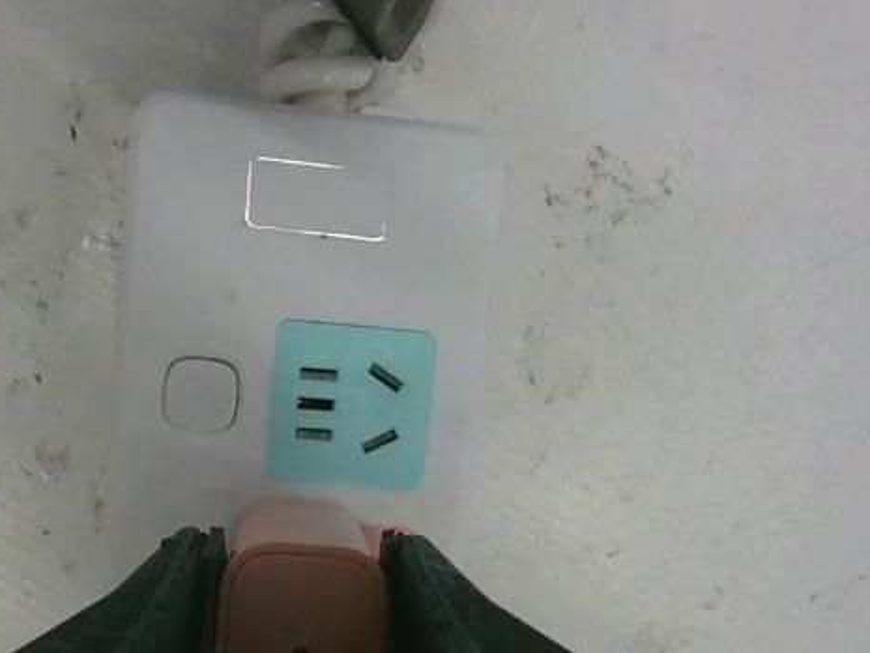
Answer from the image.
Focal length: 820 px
depth of the free teal socket at (356, 371): 17.6 centimeters.
the free teal socket at (356, 371) physical width: 3.5 centimeters.
